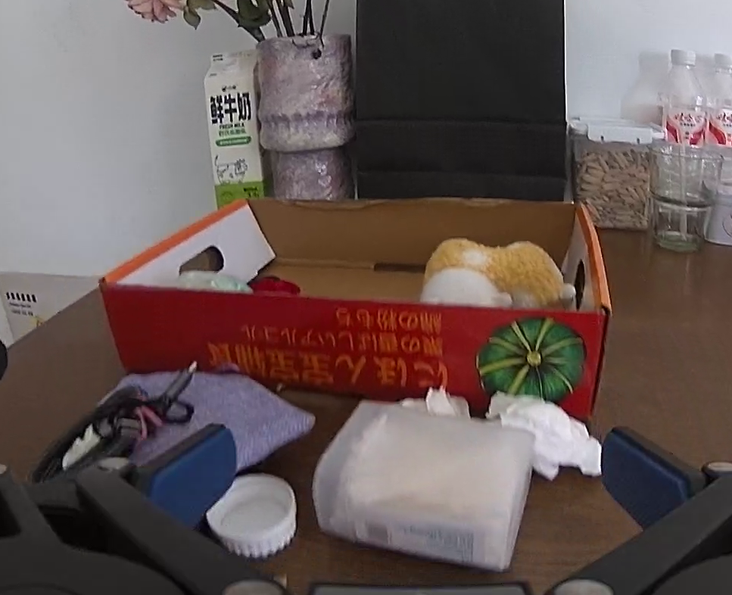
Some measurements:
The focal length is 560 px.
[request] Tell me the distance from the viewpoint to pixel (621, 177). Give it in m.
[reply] 0.599
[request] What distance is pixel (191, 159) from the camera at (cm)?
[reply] 88.8
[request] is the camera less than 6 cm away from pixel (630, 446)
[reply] Nope
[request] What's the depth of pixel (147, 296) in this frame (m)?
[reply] 0.350
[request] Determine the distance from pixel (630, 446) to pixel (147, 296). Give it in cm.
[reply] 31.4
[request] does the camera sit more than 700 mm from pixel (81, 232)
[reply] Yep
